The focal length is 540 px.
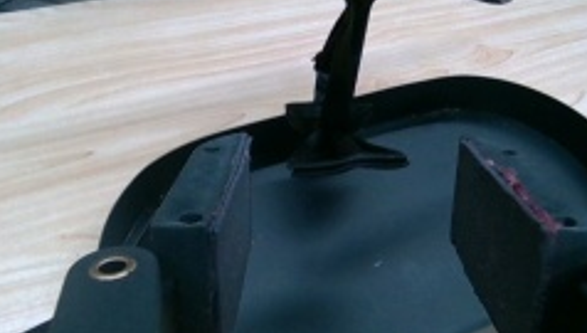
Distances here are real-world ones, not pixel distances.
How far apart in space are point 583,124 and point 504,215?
0.291 m

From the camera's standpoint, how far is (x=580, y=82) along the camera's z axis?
1.332 feet

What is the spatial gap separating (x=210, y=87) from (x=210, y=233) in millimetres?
312

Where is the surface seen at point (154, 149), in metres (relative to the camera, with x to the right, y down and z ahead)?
(-0.086, -0.011, 0.331)

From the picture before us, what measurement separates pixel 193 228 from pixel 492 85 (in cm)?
31.9

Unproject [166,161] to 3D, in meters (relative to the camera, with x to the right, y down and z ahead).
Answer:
(-0.068, -0.003, 0.287)

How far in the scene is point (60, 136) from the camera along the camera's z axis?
1.092 ft

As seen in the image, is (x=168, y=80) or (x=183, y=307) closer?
(x=183, y=307)

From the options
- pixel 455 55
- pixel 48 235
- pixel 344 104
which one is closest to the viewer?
pixel 344 104

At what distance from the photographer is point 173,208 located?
0.077m

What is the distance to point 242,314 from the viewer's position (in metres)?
0.261

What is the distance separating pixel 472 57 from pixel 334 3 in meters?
0.127

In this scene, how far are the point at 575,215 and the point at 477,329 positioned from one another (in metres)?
0.177

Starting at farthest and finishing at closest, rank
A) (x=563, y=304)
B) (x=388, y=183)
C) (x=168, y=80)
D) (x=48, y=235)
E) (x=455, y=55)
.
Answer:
(x=455, y=55), (x=168, y=80), (x=388, y=183), (x=48, y=235), (x=563, y=304)

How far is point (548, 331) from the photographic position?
0.075 meters

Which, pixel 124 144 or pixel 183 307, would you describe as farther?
pixel 124 144

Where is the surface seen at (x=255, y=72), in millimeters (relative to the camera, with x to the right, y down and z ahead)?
(-28, -69, 388)

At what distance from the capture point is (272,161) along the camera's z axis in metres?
0.323

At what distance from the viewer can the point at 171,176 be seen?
29.8 centimetres

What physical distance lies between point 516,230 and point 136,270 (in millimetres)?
54

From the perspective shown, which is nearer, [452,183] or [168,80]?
[452,183]

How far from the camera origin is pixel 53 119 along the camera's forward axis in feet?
1.122

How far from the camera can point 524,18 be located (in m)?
0.464
